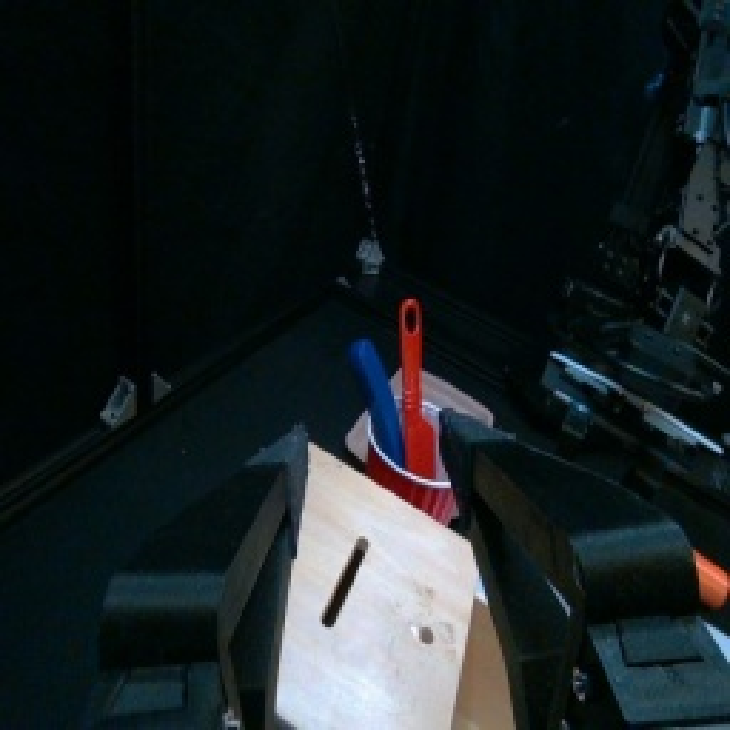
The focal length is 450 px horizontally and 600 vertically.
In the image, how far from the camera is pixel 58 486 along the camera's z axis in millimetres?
415

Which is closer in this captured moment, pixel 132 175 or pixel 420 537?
pixel 420 537

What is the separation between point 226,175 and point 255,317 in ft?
0.578

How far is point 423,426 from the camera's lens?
430mm

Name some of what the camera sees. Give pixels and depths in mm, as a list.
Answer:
- wooden box [386,594]: 277 mm

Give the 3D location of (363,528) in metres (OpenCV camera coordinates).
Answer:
(-0.001, 0.084, 0.308)

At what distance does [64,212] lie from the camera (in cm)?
37.9

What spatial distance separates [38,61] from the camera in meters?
0.330

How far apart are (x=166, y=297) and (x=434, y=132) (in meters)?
0.557

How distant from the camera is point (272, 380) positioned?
606 mm

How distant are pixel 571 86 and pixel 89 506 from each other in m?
0.809

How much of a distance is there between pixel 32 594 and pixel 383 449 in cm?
29.8

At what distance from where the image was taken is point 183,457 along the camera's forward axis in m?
0.480

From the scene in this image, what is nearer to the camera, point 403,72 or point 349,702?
point 349,702

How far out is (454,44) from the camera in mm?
782

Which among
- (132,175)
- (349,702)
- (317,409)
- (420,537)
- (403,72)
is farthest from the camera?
(403,72)

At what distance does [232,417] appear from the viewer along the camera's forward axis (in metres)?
0.540

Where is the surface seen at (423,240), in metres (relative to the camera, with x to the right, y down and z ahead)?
(0.118, -0.190, 0.903)
